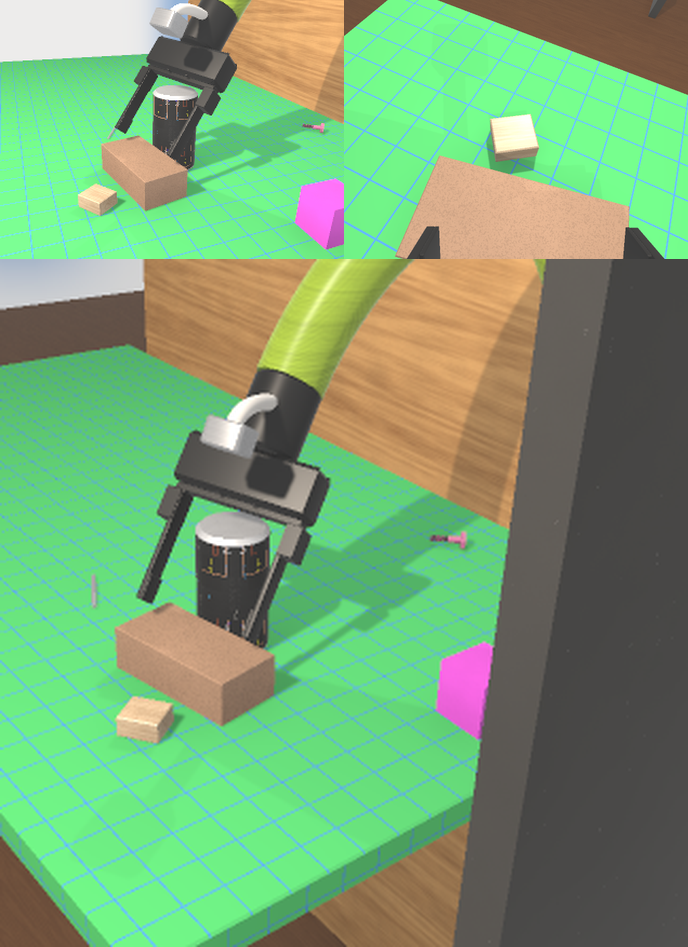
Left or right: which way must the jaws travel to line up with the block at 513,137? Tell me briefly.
Left.
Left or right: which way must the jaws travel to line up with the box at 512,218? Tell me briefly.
Left.
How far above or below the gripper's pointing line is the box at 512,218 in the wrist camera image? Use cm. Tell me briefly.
0.4 cm up relative to the gripper axis.
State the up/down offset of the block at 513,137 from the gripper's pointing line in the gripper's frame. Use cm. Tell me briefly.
You need 4.2 cm up.
